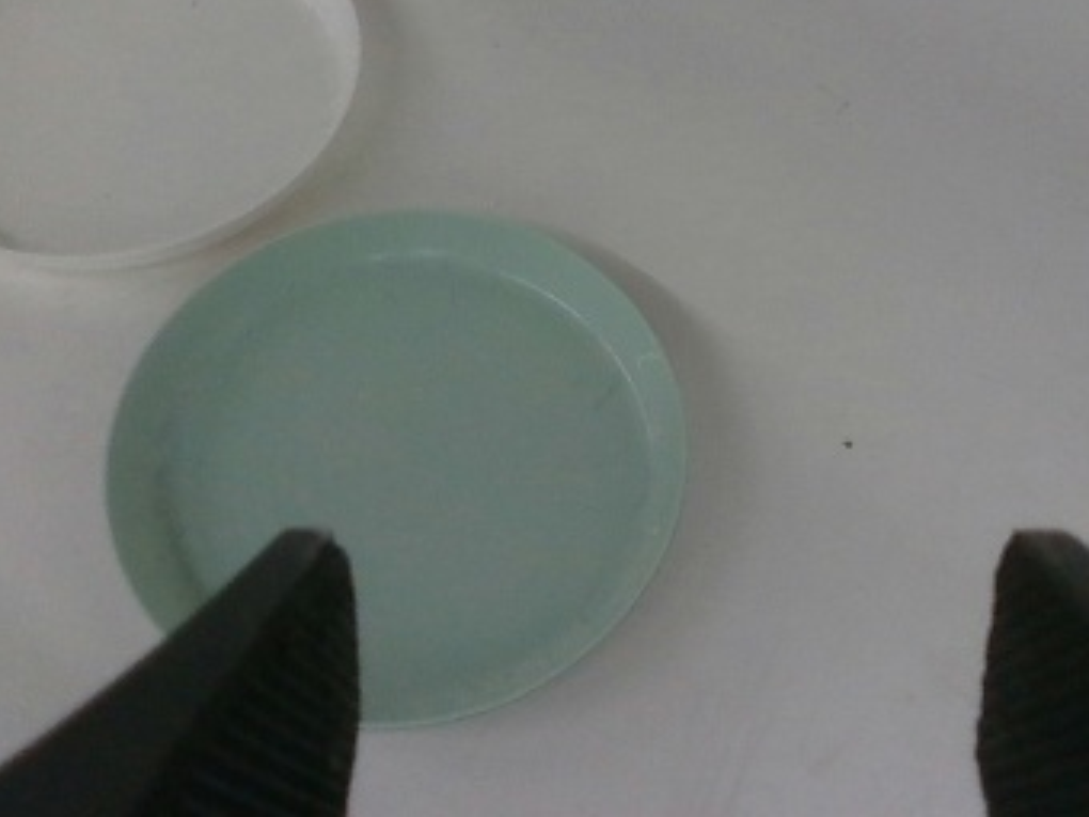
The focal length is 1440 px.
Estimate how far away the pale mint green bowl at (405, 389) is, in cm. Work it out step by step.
Actual span ≈ 18.2 cm
Opposite edges: (157, 336), (651, 572)
Span in pixels = √((651 − 157)² + (572 − 336)²) = 547 px
Depth = focal length × actual span ÷ span in pixels = 1440 × 18.2 ÷ 547 = 47.9 cm
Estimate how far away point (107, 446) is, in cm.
45.9
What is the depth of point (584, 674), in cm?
44.5
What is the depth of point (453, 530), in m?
0.467
